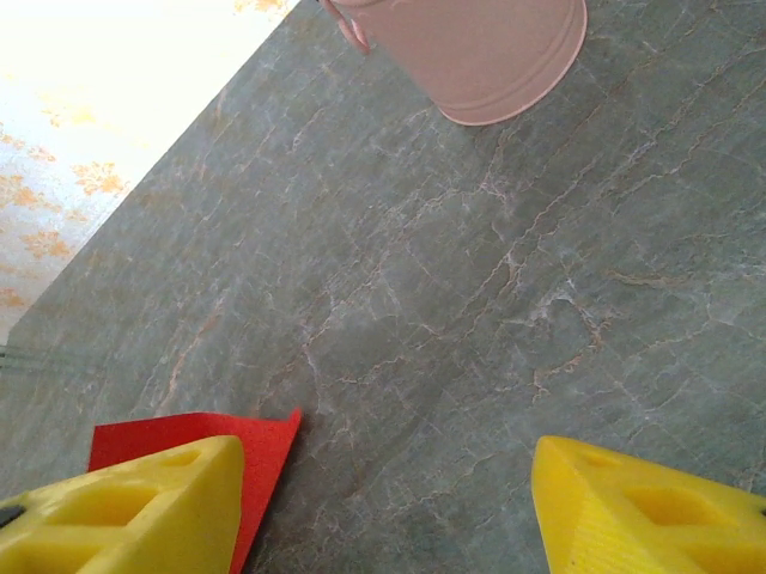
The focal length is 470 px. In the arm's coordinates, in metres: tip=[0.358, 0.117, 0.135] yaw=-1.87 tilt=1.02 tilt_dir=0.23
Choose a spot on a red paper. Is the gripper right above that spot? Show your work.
Red paper: pixel (267, 439)
Going straight down, the gripper lands at: (585, 460)
Error right in the picture: about -0.181 m
Error up in the picture: about 0.014 m
Picture right, in the arm's axes = (cos(yaw), sin(yaw)) = (cos(-1.87), sin(-1.87)) = (-0.295, -0.956)
Picture up, in the arm's axes = (-sin(yaw), cos(yaw)) = (0.956, -0.295)
Move = error right * picture right + error up * picture up = -0.181 * (-0.295, -0.956) + 0.014 * (0.956, -0.295) = (0.067, 0.169) m
Goal = tip + move = (0.358, 0.117) + (0.067, 0.169) = (0.425, 0.286) m
Distance to move = sqrt(0.067^2 + 0.169^2) = 0.182 m
Lined up (within 0.02 m)? 0.182 >= 0.02, so no
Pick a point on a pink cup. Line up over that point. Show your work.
Pink cup: pixel (485, 59)
Going straight down, the gripper lands at: (585, 460)
Error right in the picture: about -0.003 m
Error up in the picture: about 0.171 m
Picture right, in the arm's axes = (cos(yaw), sin(yaw)) = (cos(-1.87), sin(-1.87)) = (-0.295, -0.956)
Picture up, in the arm's axes = (-sin(yaw), cos(yaw)) = (0.956, -0.295)
Move = error right * picture right + error up * picture up = -0.003 * (-0.295, -0.956) + 0.171 * (0.956, -0.295) = (0.164, -0.048) m
Goal = tip + move = (0.358, 0.117) + (0.164, -0.048) = (0.522, 0.069) m
Distance to move = sqrt(0.164^2 + (-0.048)^2) = 0.171 m
Lined up to begin with (within 0.02 m)? 0.171 >= 0.02, so no
